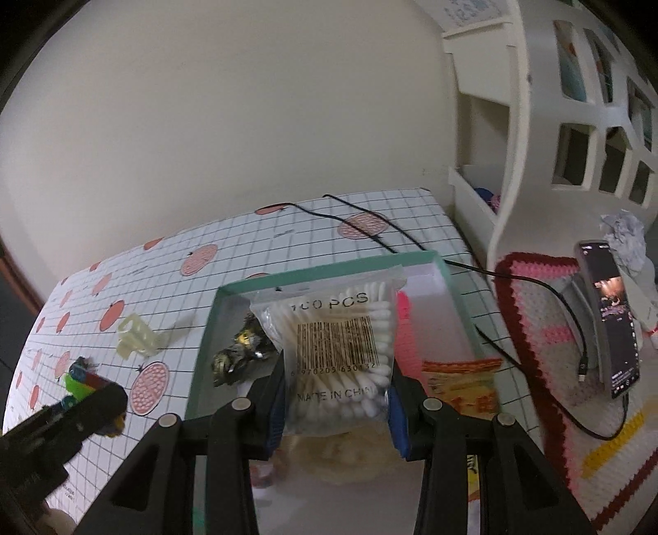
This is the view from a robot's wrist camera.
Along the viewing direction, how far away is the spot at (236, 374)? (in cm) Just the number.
18.6
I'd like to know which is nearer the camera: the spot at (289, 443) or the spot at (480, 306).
spot at (289, 443)
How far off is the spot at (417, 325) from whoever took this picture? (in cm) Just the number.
21.2
